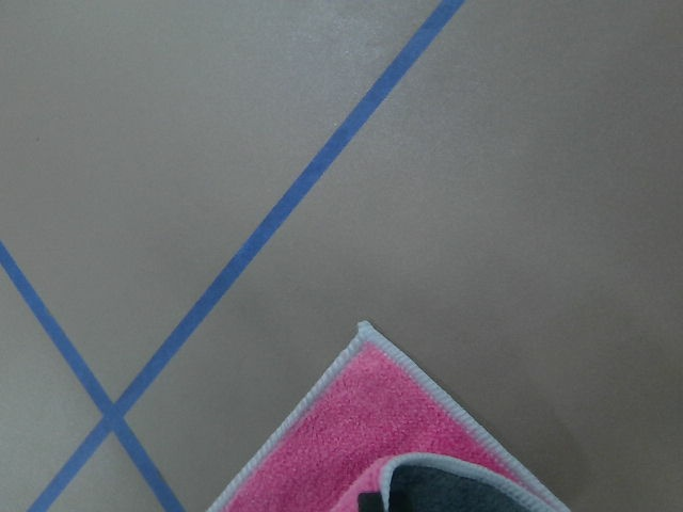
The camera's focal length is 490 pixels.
> camera to the spot at pixel (x=153, y=427) distance pls
27.4cm.
> For this photo, is the spot at pixel (x=392, y=364) or the spot at pixel (x=199, y=401) closer to the camera?
The spot at pixel (x=392, y=364).
> How far does the camera sit from the spot at pixel (x=76, y=136)?
33.1cm.
> which of the spot at pixel (x=2, y=254) and the spot at pixel (x=202, y=274) does the camera see from farther away
The spot at pixel (x=2, y=254).
> In this picture, how far from the camera is the spot at pixel (x=132, y=198)?
30.5cm.
> Roughly how far is the spot at pixel (x=76, y=136) from the spot at pixel (x=2, y=254) in the actual scene?
9.8cm.
> Could you work out the distance between the spot at pixel (x=199, y=401) and the spot at pixel (x=392, y=364)?
11.1cm.
> Find the distance between the spot at pixel (x=132, y=198) and the spot at pixel (x=153, y=427).
13.7cm.
